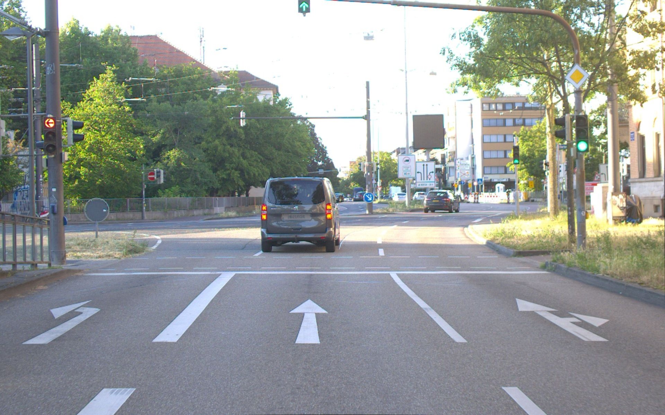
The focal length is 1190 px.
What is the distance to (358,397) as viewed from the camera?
353 inches

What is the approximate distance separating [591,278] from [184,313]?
837cm

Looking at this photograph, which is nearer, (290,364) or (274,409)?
(274,409)

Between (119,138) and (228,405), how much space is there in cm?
6521

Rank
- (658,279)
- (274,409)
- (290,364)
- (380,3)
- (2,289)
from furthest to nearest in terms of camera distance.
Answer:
(380,3) > (658,279) > (2,289) > (290,364) > (274,409)

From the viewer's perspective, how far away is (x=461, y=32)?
28902mm

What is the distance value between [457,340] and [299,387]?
3376mm

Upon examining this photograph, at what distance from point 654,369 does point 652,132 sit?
43628mm

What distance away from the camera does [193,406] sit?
8.59 meters

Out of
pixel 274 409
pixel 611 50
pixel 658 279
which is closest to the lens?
pixel 274 409

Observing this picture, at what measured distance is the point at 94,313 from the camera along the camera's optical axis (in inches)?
596

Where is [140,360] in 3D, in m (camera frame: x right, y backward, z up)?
(-1.76, -10.98, -1.45)

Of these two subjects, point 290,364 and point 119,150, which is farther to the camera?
point 119,150

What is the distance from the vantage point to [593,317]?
14658mm

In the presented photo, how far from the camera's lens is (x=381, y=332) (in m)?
13.3

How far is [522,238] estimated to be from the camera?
32.7m

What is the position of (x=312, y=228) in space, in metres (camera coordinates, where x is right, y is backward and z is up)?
(-0.44, -28.75, -0.61)

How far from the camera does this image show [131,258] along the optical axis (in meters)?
27.6

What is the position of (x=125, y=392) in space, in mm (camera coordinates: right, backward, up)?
(-1597, -9237, -1461)

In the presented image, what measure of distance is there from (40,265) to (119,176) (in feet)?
171

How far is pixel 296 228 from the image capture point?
28828 mm

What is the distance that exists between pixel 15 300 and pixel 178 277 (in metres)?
4.93

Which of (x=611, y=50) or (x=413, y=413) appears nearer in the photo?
(x=413, y=413)
